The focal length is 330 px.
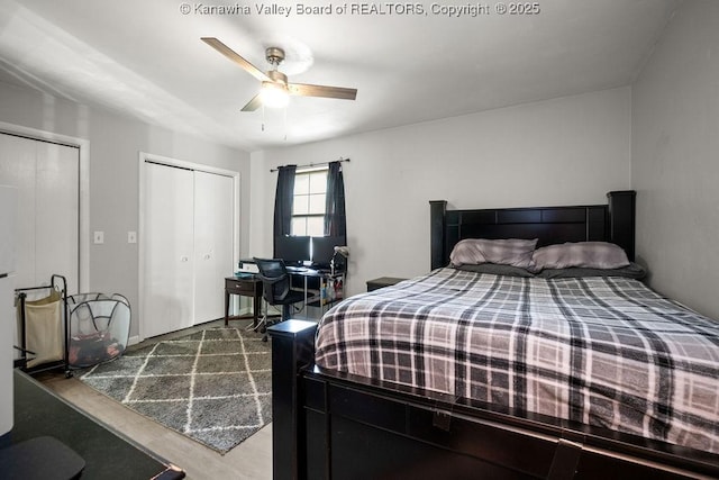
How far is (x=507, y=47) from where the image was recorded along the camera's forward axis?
7.19 ft

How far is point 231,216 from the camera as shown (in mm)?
4660

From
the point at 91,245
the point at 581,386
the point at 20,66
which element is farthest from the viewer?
the point at 91,245

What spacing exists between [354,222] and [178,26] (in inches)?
100

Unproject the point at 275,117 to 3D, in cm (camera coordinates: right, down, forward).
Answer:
(-88, -128, 346)

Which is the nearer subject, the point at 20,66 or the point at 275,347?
the point at 275,347

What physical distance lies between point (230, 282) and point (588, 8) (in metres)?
4.12

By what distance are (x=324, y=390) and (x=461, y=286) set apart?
121 cm

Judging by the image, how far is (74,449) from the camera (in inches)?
20.6

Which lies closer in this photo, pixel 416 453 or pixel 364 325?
pixel 416 453

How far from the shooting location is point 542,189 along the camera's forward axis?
305cm

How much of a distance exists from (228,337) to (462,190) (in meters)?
3.00

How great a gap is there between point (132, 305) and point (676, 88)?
15.6 feet

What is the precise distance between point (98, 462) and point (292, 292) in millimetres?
3318

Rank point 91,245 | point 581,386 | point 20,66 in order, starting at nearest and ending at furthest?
point 581,386
point 20,66
point 91,245

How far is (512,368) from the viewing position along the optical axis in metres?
1.09

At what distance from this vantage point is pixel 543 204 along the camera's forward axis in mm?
3041

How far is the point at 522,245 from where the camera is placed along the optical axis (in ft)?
9.32

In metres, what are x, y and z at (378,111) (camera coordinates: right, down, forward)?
(0.18, -1.28, 3.30)

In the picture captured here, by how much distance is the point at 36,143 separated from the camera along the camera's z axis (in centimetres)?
286

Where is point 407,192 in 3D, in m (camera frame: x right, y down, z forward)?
(0.54, -0.53, 3.71)

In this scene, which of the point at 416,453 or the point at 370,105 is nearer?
the point at 416,453

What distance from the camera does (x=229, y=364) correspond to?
9.78 feet
